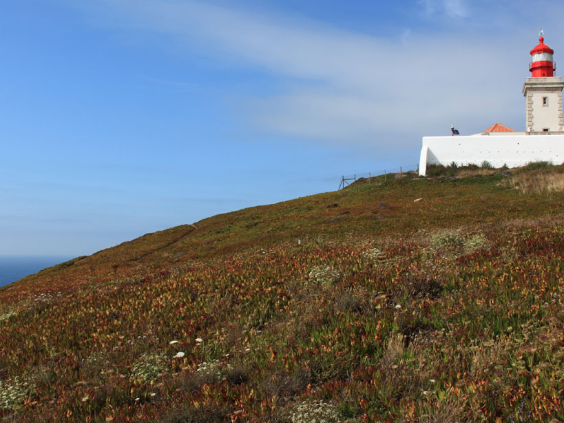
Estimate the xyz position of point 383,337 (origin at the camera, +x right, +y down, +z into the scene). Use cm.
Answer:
(140, 175, 696)

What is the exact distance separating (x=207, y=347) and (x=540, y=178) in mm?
48213

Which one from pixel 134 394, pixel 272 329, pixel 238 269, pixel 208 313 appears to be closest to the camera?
pixel 134 394

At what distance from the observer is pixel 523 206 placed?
1285 inches

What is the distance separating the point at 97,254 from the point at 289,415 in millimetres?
48894

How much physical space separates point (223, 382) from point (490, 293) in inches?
190

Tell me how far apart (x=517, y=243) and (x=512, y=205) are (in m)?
23.1

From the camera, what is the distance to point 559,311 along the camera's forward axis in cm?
696

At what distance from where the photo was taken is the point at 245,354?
713cm

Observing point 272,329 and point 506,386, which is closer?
point 506,386

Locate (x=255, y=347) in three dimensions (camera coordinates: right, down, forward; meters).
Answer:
(-0.41, 2.03, 7.29)

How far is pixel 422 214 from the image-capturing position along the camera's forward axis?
110 feet

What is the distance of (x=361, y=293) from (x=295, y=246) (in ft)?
34.4

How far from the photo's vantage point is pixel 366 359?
6306 millimetres

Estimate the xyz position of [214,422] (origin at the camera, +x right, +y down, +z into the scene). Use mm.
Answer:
(-734, 2259, 5229)

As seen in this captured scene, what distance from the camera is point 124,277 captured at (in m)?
20.0

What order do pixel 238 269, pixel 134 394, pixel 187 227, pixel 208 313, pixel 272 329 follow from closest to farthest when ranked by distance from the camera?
pixel 134 394
pixel 272 329
pixel 208 313
pixel 238 269
pixel 187 227

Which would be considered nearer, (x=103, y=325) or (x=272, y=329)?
(x=272, y=329)

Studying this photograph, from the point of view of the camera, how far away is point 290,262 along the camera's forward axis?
13302 millimetres

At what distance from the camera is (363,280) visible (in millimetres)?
9834

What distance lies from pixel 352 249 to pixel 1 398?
1034 cm

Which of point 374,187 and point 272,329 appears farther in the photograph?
point 374,187

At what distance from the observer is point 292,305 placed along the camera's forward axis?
9214 millimetres
